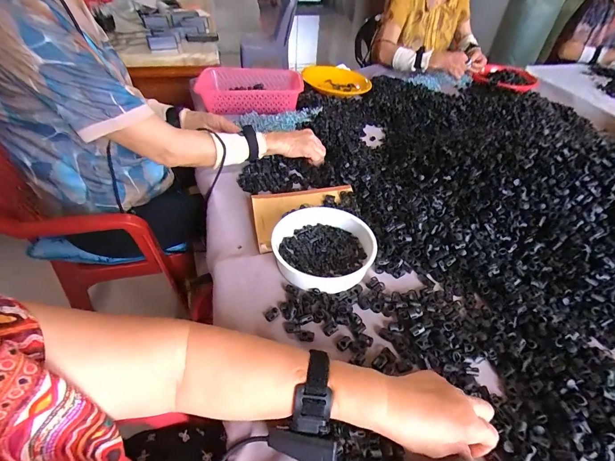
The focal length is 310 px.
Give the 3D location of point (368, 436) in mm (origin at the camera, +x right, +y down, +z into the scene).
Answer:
(67, 224, 341)

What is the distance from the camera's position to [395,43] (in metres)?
1.183

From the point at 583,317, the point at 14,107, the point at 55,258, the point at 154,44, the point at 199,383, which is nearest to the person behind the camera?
the point at 199,383

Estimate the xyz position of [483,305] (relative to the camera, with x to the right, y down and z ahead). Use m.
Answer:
(0.263, 0.113, 0.470)

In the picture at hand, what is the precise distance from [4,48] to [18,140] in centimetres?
17.5

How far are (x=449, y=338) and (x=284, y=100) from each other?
0.737 m

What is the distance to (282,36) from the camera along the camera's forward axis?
1.823 meters

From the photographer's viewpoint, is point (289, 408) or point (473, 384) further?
point (473, 384)

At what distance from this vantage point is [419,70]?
3.834ft

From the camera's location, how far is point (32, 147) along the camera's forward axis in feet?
1.856

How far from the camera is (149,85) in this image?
1.516m

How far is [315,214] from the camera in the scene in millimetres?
566

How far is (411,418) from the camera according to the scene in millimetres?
300

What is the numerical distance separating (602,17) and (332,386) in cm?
219.8

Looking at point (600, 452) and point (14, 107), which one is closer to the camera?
point (600, 452)

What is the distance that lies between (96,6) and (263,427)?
2111 mm

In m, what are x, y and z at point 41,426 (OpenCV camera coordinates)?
(-0.172, 0.127, 0.203)

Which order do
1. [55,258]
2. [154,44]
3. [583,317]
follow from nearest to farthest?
[583,317], [55,258], [154,44]

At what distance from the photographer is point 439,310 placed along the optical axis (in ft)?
1.516

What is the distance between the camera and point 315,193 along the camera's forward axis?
64.5cm

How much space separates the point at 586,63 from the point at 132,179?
2.057 m

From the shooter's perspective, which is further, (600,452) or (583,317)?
(583,317)

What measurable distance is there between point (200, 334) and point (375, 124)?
797mm
